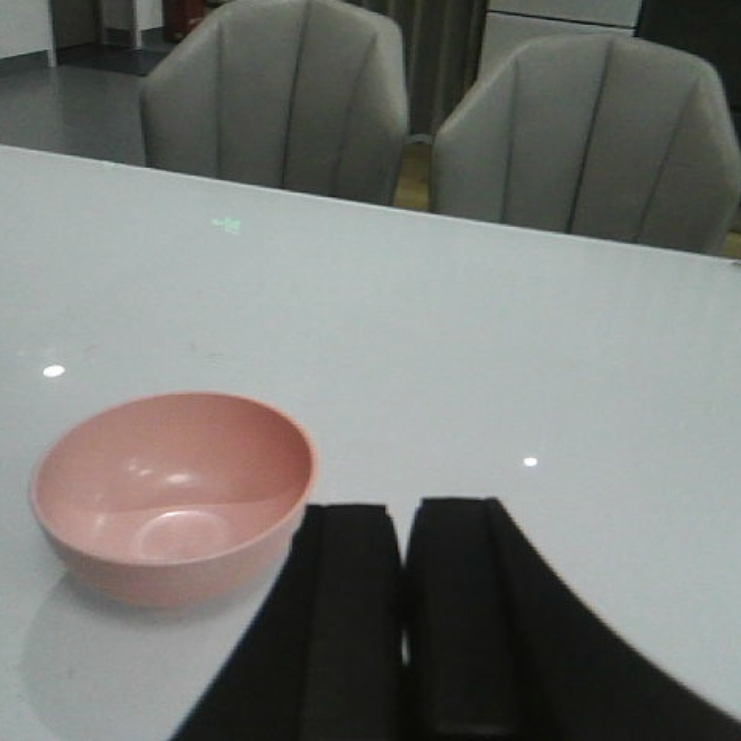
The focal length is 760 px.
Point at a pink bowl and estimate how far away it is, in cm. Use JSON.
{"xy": [170, 496], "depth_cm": 42.7}
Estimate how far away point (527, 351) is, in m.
0.635
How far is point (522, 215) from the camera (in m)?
1.296
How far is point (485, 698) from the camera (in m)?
0.079
